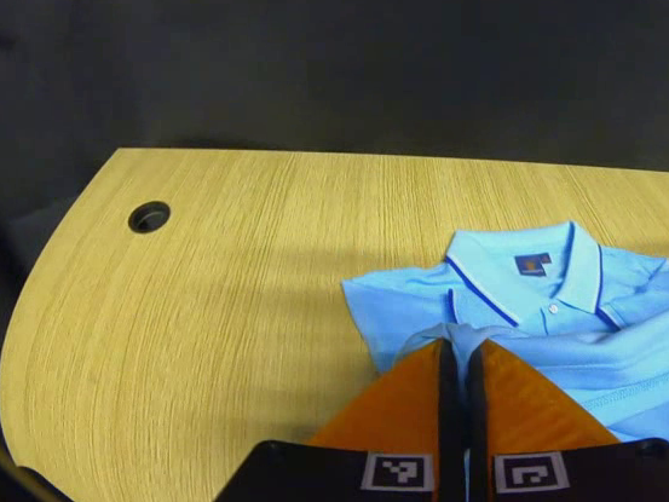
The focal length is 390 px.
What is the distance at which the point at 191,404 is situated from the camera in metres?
0.277

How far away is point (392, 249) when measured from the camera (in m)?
0.385

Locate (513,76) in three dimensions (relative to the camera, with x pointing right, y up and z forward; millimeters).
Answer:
(183, 213, 342)

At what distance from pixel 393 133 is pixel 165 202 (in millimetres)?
304

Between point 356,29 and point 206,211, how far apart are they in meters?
0.277

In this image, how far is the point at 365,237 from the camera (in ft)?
1.307

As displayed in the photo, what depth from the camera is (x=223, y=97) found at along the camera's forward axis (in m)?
0.437

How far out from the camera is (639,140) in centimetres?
37.6

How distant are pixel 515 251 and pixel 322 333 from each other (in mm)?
209

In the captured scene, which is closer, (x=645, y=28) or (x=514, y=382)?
(x=514, y=382)

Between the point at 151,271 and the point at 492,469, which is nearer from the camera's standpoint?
the point at 492,469

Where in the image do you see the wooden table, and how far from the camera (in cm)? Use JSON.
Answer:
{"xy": [195, 321], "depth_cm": 33.4}

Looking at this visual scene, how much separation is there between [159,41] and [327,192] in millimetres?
302

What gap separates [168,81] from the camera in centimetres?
41.8

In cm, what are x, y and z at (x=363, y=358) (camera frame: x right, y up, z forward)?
(1.8, -9.7, 30.0)

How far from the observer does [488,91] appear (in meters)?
0.368

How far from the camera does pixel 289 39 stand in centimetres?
35.0

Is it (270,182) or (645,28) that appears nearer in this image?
(645,28)
